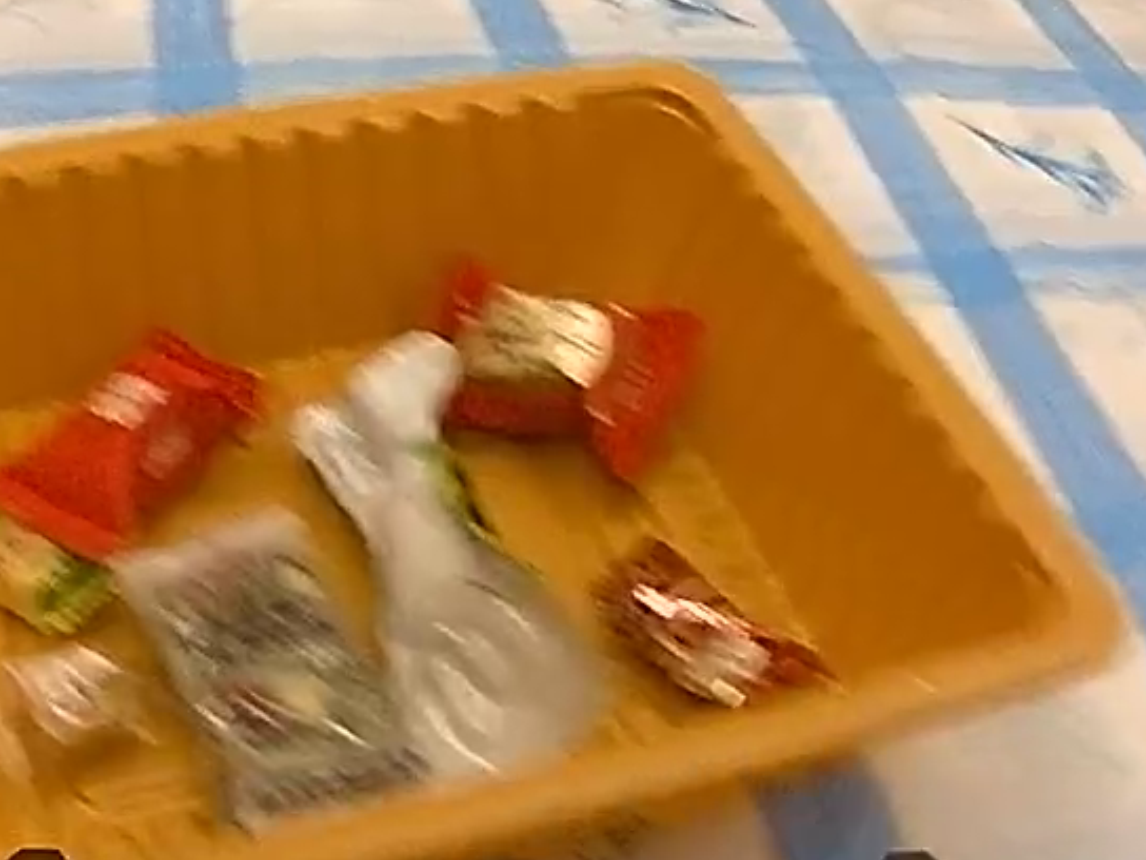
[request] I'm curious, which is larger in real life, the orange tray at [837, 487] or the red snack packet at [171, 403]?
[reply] orange tray
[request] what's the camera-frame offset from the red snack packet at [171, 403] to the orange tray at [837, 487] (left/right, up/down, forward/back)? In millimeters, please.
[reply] right 157, down 20, back 5
